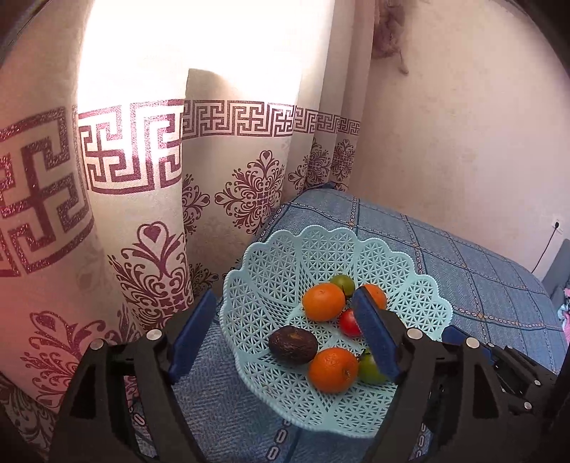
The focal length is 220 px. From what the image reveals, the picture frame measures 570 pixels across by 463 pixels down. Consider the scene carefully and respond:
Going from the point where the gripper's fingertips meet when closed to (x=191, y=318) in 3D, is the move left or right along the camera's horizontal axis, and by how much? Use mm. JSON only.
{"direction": "left", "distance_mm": 38}

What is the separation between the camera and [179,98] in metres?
0.093

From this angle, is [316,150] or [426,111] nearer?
[316,150]

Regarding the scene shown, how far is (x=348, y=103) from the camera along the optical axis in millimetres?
577

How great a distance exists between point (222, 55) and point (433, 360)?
1.092 feet

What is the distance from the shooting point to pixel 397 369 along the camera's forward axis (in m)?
0.061

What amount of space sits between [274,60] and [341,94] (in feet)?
0.964

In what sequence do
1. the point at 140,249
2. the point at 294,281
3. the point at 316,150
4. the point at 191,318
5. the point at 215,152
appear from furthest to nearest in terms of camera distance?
1. the point at 316,150
2. the point at 215,152
3. the point at 294,281
4. the point at 140,249
5. the point at 191,318

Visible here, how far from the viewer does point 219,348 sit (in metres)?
0.159

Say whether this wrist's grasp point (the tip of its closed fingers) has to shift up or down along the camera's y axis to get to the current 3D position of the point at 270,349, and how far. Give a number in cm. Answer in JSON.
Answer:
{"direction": "down", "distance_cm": 5.5}

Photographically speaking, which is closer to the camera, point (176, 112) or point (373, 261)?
point (176, 112)

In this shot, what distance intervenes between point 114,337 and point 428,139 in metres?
1.191

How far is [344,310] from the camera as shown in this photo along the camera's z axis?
21.1cm

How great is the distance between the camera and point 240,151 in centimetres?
28.2

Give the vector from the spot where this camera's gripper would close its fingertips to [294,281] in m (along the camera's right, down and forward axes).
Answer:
(0.013, 0.017, 0.101)

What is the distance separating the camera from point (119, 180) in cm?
9.2

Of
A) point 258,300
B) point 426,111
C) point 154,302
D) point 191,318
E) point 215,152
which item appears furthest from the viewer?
point 426,111

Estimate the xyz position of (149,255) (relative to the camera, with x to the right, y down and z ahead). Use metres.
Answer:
(-0.086, 0.014, 0.123)

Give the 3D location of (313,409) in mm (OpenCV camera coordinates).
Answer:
(21, 119, 112)

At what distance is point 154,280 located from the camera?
0.438ft

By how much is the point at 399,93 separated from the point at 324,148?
0.676 metres

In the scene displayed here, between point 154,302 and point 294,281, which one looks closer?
point 154,302

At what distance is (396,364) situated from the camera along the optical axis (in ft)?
0.206

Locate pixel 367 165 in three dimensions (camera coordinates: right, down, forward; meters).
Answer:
(0.429, -0.345, 1.011)

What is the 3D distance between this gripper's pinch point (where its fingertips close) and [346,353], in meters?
0.075

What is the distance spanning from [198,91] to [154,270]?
21.1 cm

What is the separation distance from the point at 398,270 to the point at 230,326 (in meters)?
0.195
